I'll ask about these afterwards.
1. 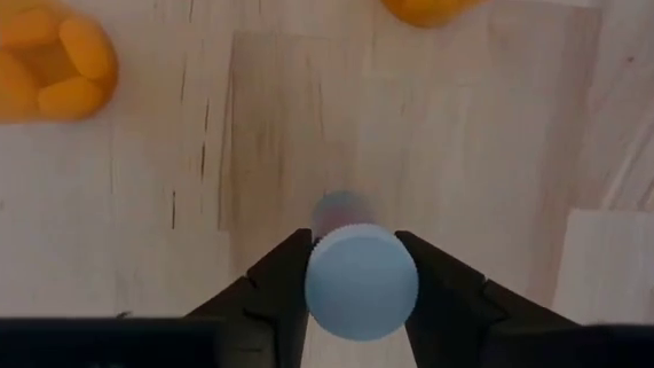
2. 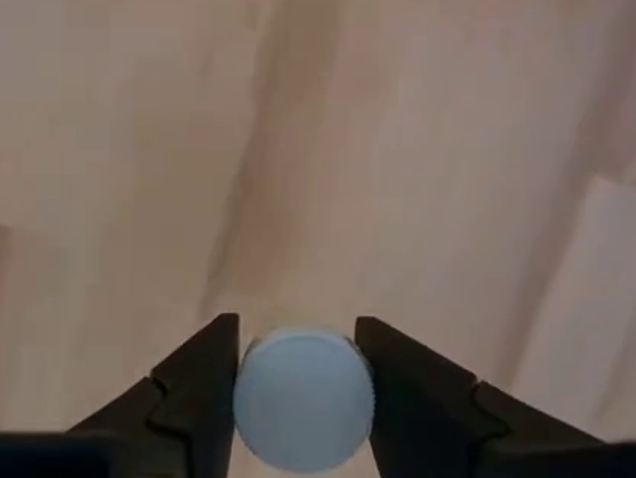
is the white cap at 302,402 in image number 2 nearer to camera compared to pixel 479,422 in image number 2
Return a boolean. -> false
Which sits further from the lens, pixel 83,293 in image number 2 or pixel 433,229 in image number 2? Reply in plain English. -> Of pixel 433,229 in image number 2 and pixel 83,293 in image number 2, the more remote from the camera is pixel 433,229 in image number 2.
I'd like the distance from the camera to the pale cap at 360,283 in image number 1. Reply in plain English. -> The range from the camera to the pale cap at 360,283 in image number 1 is 8.1 cm.
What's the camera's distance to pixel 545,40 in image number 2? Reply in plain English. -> The range from the camera to pixel 545,40 in image number 2 is 20.7 cm.
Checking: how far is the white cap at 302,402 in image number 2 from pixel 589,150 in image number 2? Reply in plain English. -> The straight-line distance between the white cap at 302,402 in image number 2 and pixel 589,150 in image number 2 is 18.4 cm.
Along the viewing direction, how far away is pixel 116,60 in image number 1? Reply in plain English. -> Pixel 116,60 in image number 1 is at a depth of 13.1 cm.
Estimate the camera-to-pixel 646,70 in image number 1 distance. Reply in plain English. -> Along the camera's viewing axis, pixel 646,70 in image number 1 is 15.6 cm out.
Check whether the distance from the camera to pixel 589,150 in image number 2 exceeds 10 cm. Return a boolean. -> true
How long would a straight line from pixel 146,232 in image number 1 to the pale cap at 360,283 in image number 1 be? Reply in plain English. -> In the real scene, pixel 146,232 in image number 1 and the pale cap at 360,283 in image number 1 are separated by 9.8 cm, point to point.
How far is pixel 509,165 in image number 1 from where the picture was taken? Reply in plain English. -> Measured from the camera, pixel 509,165 in image number 1 is 15.5 cm away.
